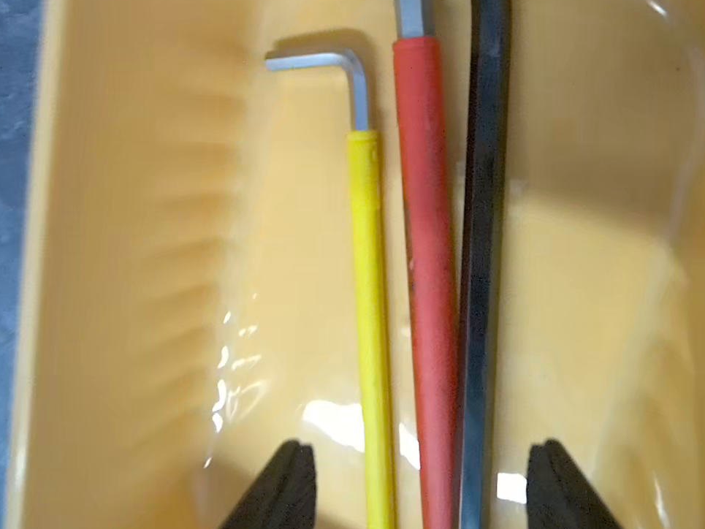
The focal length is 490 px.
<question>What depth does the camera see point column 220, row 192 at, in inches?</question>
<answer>6.5 in</answer>
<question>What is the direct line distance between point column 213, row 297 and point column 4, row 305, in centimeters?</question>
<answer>11.9 cm</answer>
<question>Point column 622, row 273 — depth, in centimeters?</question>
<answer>12.9 cm</answer>
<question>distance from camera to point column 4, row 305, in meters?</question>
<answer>0.238 m</answer>
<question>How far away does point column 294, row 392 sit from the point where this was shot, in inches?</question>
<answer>7.2 in</answer>
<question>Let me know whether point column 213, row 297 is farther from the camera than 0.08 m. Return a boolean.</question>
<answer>true</answer>
